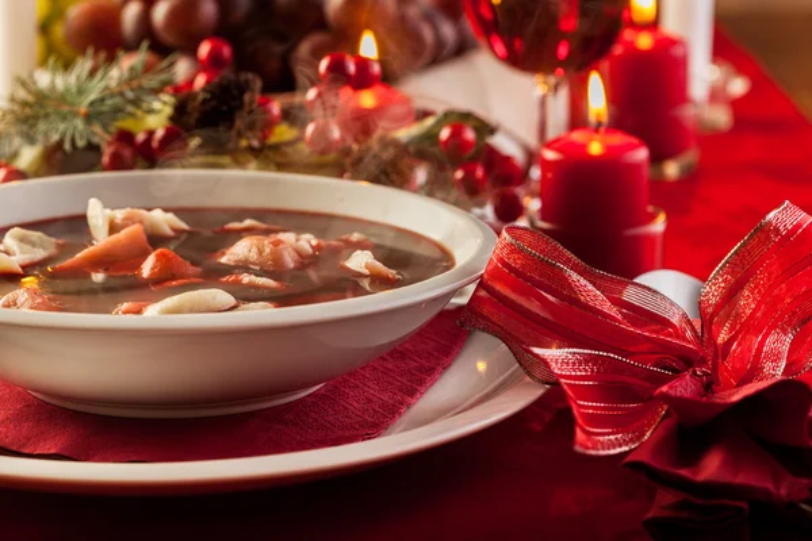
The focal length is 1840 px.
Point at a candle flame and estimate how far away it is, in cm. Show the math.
Pixel: (597, 100)
Edge pixels: (594, 71), (598, 126)
Span in the image = √((598 - 594)² + (126 - 71)²) = 55 px
Real span ≈ 2.5 cm
Depth = focal length × real span / span in the image = 1840 × 2.5 / 55 = 83.6 cm
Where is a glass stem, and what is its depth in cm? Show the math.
Pixel: (552, 107)
Edge pixels: (551, 76), (552, 138)
Span in the image = √((552 - 551)² + (138 - 76)²) = 62 px
Real span ≈ 3.4 cm
Depth = focal length × real span / span in the image = 1840 × 3.4 / 62 = 100.9 cm
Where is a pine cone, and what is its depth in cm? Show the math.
Pixel: (222, 107)
Edge pixels: (172, 115), (256, 102)
Span in the image = √((256 - 172)² + (115 - 102)²) = 85 px
Real span ≈ 4.0 cm
Depth = focal length × real span / span in the image = 1840 × 4.0 / 85 = 86.6 cm
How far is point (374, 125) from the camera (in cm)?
87.3
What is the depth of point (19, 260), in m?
0.689
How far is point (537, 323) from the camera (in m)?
0.651
